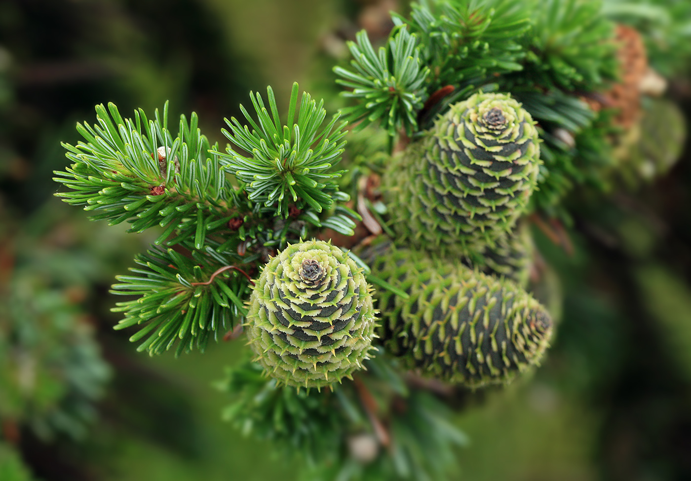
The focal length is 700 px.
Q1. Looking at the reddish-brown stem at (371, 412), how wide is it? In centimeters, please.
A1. 0.4

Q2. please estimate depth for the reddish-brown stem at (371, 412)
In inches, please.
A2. 9.9

